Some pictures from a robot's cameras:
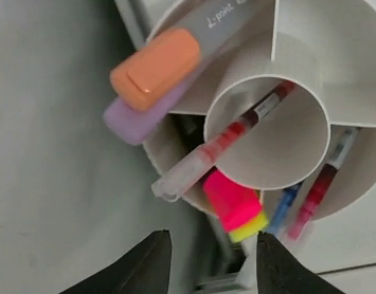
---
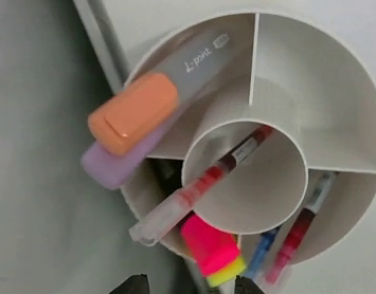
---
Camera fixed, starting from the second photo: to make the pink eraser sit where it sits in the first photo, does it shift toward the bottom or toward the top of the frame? toward the top
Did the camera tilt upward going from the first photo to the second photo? yes
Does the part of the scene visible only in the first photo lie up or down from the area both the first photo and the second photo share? down
